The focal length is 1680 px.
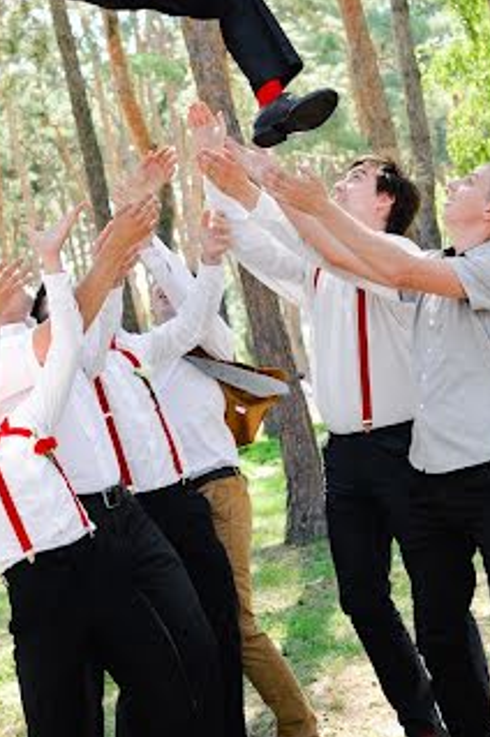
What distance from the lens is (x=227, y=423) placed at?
6.23 meters

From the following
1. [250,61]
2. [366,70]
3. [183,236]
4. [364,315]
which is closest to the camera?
[250,61]

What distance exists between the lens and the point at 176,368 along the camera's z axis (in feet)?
19.7

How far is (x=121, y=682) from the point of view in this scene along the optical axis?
5.08m

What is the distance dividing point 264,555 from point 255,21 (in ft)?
23.6

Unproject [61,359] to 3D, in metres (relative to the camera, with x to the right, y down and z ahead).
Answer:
(-0.53, -0.03, 4.84)

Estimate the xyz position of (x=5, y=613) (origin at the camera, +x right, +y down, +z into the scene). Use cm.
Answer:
(-157, 160, 1107)

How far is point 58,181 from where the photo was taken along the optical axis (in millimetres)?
48920

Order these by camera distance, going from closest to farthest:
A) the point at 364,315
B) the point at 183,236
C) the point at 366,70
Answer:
1. the point at 364,315
2. the point at 366,70
3. the point at 183,236

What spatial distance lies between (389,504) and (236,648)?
78cm

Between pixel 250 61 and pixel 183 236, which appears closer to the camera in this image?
pixel 250 61

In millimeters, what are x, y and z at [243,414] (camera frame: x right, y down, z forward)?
(-5, 169, 6203)

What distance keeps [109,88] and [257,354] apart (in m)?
35.3

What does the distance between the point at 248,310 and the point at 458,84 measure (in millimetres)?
12048

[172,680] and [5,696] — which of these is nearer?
[172,680]

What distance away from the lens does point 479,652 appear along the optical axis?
575 centimetres

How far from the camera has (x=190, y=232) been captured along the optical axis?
41.8 meters

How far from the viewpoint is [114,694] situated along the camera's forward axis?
819 centimetres

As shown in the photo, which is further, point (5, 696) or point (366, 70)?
point (366, 70)

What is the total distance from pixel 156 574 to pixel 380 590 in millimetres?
1077

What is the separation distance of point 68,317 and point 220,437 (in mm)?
1313

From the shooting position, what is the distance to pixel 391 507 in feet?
18.0

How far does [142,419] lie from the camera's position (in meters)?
5.56
